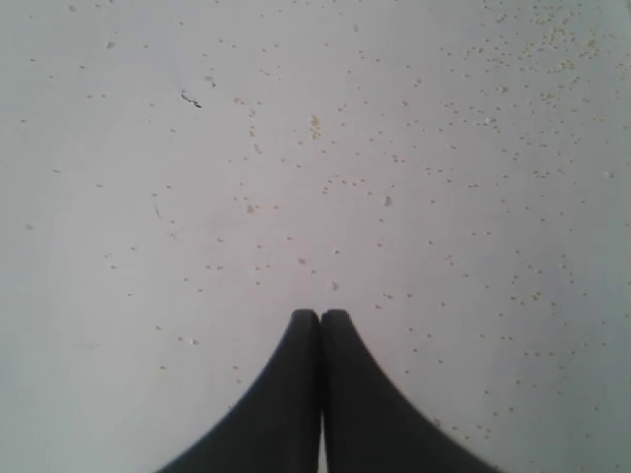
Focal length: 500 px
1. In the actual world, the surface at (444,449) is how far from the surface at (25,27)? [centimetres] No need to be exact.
around 33 cm
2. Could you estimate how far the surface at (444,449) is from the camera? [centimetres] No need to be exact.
around 7 cm
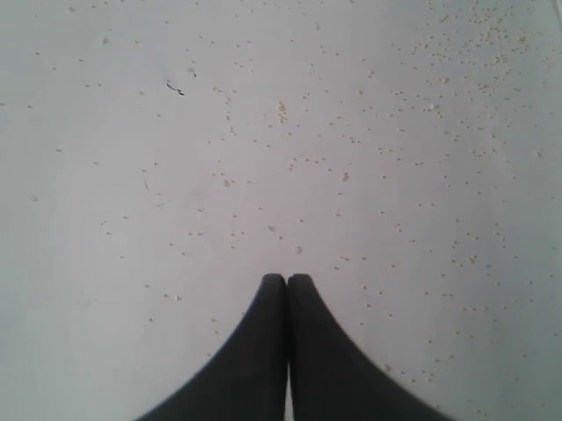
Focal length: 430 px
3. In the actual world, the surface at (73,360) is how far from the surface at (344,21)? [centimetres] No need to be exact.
around 29 cm
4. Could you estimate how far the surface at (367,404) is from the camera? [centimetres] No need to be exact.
around 6 cm
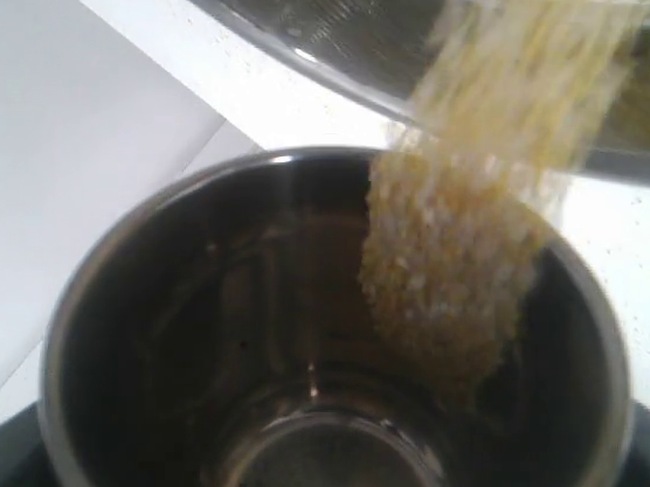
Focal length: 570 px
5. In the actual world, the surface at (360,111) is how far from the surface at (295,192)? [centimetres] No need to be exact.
around 18 cm
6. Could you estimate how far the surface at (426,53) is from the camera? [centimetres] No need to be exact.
around 13 cm
